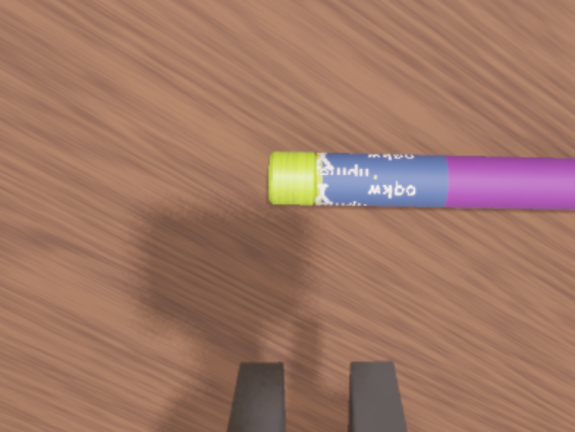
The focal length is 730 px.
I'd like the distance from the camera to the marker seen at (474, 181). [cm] 20.3
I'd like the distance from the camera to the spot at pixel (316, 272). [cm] 24.1
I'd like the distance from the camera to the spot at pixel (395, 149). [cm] 21.4
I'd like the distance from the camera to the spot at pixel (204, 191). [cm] 22.4
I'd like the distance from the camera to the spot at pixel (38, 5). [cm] 19.3
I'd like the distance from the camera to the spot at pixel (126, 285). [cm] 24.6
